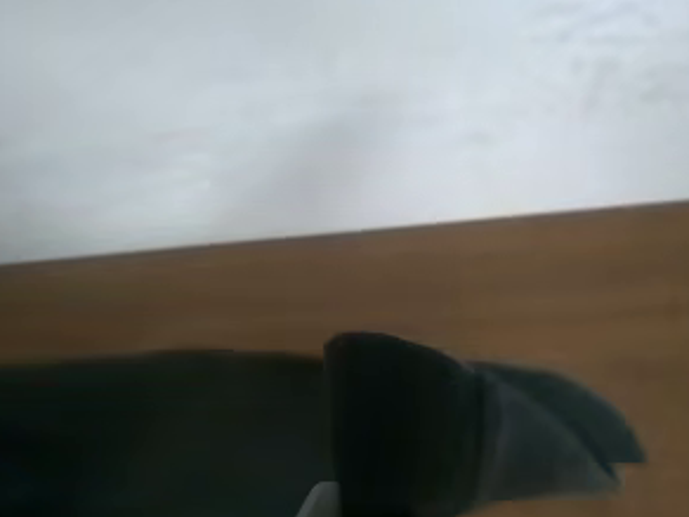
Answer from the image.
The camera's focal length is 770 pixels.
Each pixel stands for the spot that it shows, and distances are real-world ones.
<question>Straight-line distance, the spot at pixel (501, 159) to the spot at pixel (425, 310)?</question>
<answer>14.1 cm</answer>
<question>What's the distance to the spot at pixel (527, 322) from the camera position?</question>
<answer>61.0 cm</answer>
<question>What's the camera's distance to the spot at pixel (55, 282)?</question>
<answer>82.4 cm</answer>
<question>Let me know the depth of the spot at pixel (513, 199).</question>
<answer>66.6 cm</answer>
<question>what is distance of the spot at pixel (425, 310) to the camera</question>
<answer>64.8 cm</answer>
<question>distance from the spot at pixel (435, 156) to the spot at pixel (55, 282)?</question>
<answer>44.1 cm</answer>
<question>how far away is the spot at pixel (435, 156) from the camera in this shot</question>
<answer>64.0 cm</answer>
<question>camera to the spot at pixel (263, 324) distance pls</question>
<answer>69.6 cm</answer>
